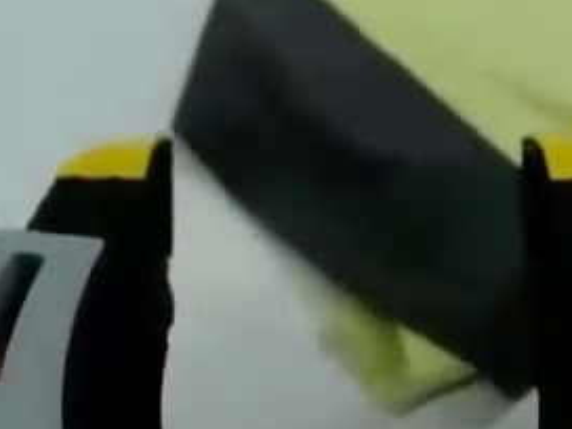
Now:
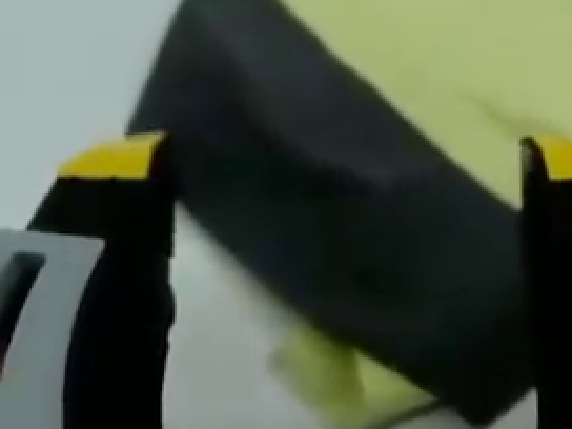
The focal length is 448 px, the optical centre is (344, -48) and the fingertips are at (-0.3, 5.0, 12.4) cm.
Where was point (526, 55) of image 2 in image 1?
[554, 35]
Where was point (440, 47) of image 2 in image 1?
[471, 29]
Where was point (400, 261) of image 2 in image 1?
[440, 240]
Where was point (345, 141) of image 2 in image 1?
[383, 124]
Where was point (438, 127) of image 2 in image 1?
[472, 108]
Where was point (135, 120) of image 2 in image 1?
[179, 112]
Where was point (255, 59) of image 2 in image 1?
[292, 47]
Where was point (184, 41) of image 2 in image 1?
[221, 31]
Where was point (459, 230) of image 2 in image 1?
[495, 209]
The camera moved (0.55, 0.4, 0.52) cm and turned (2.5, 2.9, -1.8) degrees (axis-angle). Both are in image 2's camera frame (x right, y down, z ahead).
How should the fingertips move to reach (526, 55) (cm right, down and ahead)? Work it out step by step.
Same point in image 1: (554, 35)
Lens distortion: too large to triangulate
Depth ≈ 28.2 cm
Right of the camera ≈ 12.5 cm
Down from the camera ≈ 7.0 cm
Offset = (right, down, depth) − fingertips = (12.5, 7.0, 28.2) − (-0.3, 5.0, 12.4) = (12.8, 2.0, 15.8) cm
Between the fingers? no
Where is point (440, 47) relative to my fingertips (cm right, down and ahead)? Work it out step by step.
Same point in image 1: (471, 29)
Lens distortion: small
With the camera's turn undone = (471, 29) rotated by (-2.5, -2.9, 1.8) degrees = (445, 52)
Disparity in x = 445 − 440 = 5 px, too small to triangulate
Depth ≈ 27.4 cm
Right of the camera ≈ 6.1 cm
Down from the camera ≈ 6.0 cm
Offset = (right, down, depth) − fingertips = (6.1, 6.0, 27.4) − (-0.3, 5.0, 12.4) = (6.4, 1.0, 15.0) cm
Between the fingers? no
